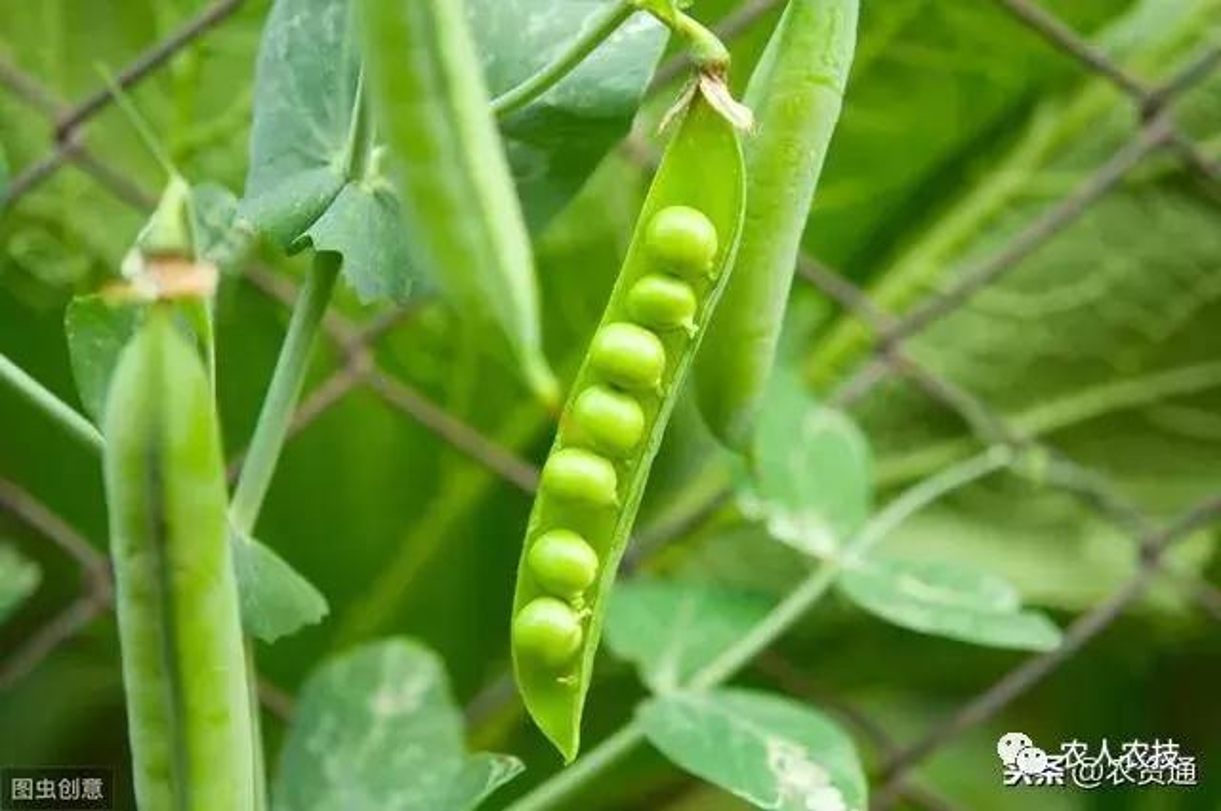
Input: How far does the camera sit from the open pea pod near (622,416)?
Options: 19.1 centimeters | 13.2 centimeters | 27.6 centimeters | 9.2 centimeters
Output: 27.6 centimeters
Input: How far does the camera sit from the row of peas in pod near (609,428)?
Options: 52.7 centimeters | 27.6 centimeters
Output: 27.6 centimeters
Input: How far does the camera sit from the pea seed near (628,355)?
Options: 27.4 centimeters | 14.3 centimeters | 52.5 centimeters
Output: 27.4 centimeters
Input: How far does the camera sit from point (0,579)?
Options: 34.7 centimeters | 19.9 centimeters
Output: 34.7 centimeters
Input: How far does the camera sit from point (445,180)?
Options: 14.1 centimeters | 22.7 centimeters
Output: 22.7 centimeters
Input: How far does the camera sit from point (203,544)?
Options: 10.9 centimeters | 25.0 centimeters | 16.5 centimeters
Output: 25.0 centimeters
